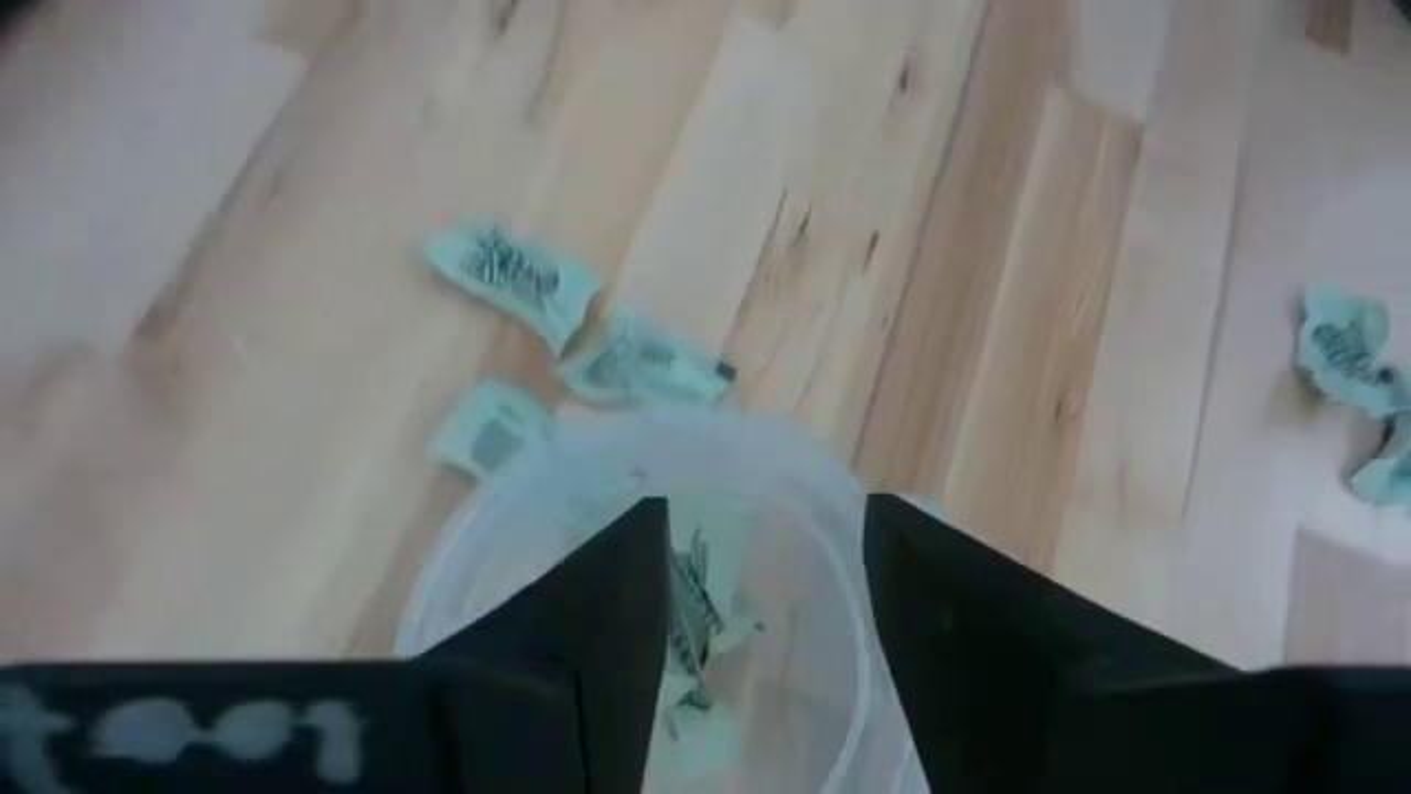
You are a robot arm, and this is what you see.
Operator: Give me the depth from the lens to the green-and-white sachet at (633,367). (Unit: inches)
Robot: 9.3
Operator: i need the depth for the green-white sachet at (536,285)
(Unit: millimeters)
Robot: 242
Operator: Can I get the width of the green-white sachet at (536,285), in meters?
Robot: 0.025
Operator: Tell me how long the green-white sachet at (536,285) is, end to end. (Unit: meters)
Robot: 0.056
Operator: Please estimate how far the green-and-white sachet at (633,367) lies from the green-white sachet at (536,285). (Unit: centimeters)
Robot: 4.4
